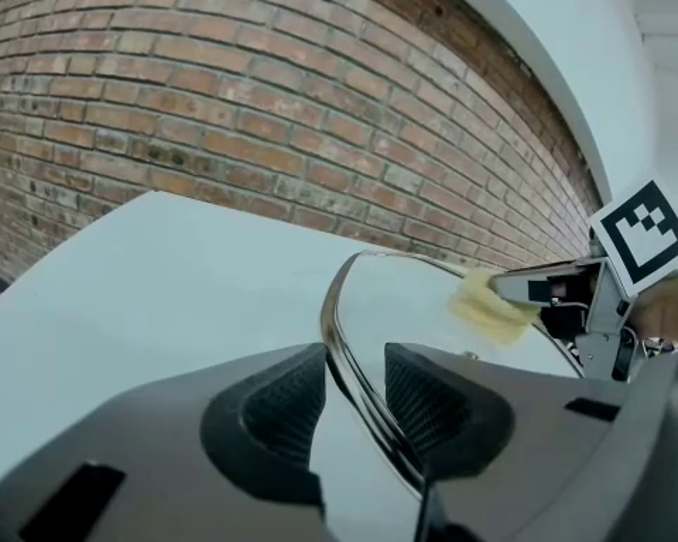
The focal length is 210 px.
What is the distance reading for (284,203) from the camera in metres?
0.483

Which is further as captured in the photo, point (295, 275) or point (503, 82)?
point (503, 82)

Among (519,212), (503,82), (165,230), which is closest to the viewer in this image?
(165,230)

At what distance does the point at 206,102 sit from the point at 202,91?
27 millimetres

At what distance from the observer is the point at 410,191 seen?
530 mm

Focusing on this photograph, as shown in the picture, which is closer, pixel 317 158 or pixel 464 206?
pixel 317 158

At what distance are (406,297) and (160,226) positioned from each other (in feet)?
1.204

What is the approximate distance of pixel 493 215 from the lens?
640mm

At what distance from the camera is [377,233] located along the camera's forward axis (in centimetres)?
58.1

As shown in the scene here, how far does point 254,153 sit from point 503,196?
0.801 m

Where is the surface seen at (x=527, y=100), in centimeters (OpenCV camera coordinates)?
(62.8, -54.7, 41.5)

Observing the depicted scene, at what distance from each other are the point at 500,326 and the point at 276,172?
19.39 inches

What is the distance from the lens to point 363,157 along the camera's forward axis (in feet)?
1.499

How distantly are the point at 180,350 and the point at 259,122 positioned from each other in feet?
1.445

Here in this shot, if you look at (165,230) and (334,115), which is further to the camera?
(334,115)

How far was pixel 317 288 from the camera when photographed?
271mm

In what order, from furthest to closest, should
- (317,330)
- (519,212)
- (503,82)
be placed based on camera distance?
1. (519,212)
2. (503,82)
3. (317,330)

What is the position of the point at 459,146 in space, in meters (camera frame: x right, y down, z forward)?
(0.339, -0.344, 0.479)

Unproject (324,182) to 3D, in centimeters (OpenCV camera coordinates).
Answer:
(-3.7, -20.7, 47.4)

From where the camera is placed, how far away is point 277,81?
0.330m

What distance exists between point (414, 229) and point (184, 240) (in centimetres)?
56.1

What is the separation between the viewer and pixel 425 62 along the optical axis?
343 millimetres

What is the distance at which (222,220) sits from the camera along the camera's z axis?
0.315 meters
